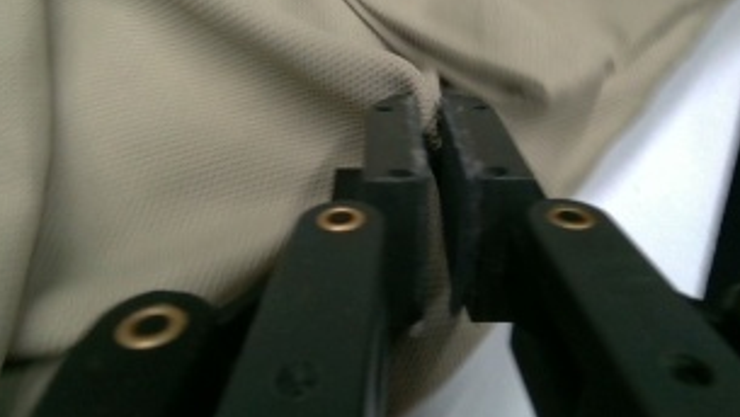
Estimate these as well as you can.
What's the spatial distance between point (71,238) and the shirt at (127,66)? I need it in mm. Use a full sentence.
The direct distance between point (71,238) and the shirt at (127,66) works out to 44mm.
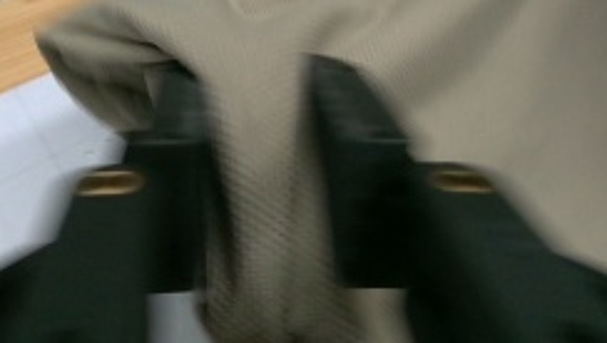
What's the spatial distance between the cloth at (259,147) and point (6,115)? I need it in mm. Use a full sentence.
The direct distance between the cloth at (259,147) and point (6,115) works out to 198mm.
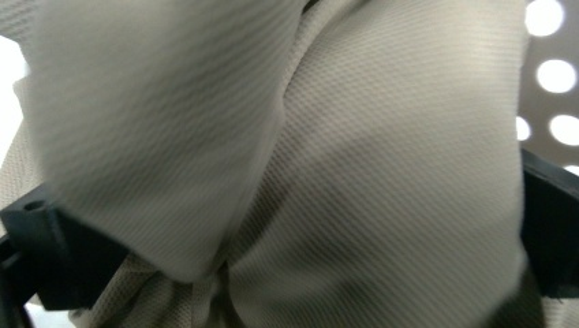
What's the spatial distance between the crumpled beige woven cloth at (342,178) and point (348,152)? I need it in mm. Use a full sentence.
The direct distance between the crumpled beige woven cloth at (342,178) and point (348,152) works out to 6mm.
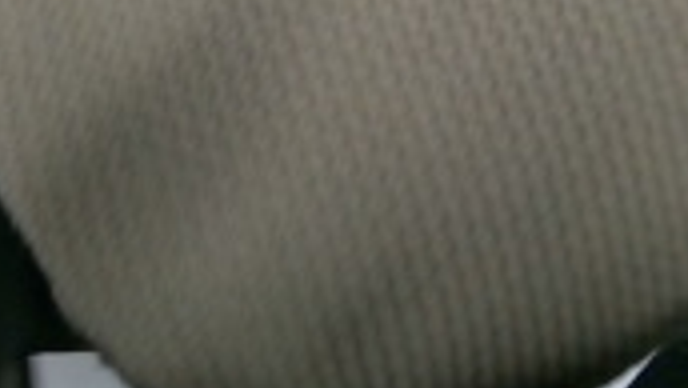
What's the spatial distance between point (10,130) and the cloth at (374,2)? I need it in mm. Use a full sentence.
The direct distance between point (10,130) and the cloth at (374,2) works out to 34mm.
